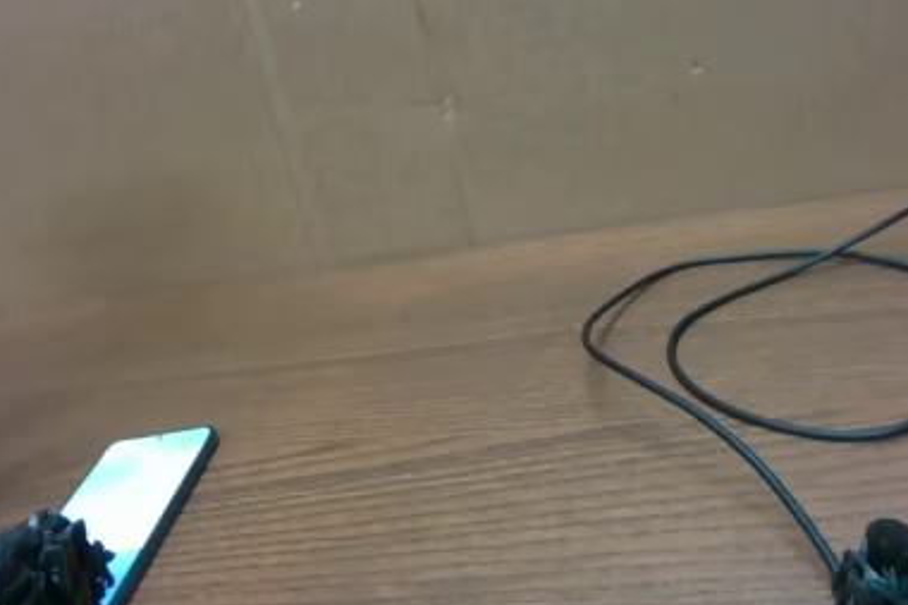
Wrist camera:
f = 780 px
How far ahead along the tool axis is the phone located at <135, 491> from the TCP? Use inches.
10.6
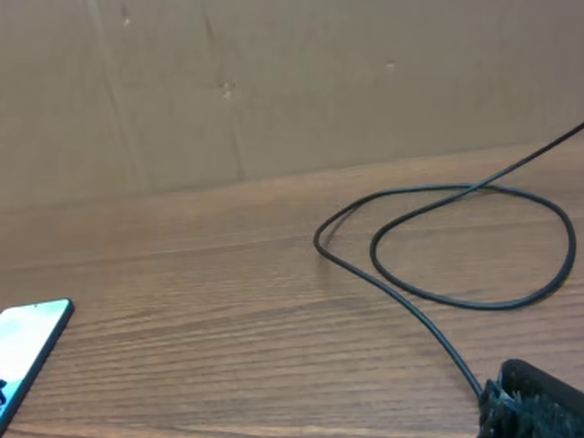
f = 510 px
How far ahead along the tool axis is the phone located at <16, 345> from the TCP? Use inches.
10.3
